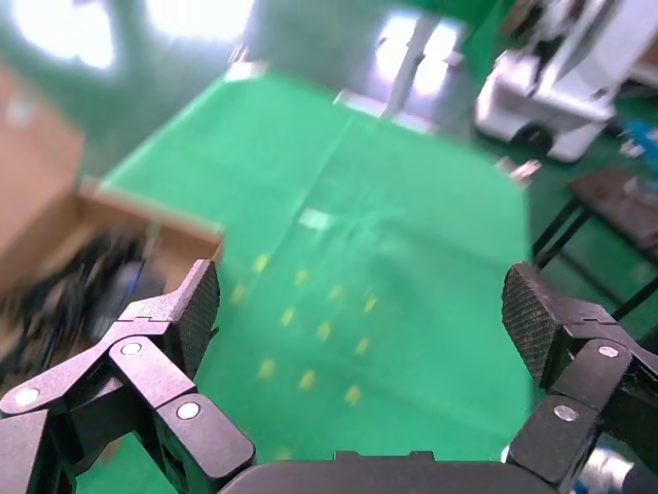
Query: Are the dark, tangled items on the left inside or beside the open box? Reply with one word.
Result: Inside
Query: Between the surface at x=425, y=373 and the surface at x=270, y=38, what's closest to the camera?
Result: The surface at x=425, y=373 is closest.
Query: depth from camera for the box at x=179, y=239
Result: The camera is 20 inches from the box at x=179, y=239.
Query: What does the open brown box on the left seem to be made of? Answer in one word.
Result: Cardboard
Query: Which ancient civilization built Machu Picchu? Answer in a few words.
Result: The Inca civilization
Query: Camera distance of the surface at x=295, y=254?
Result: I'd say 22 inches.
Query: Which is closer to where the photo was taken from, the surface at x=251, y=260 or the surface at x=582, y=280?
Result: The surface at x=251, y=260 is closest.
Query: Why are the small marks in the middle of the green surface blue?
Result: The small marks on the green surface are yellow, not blue.
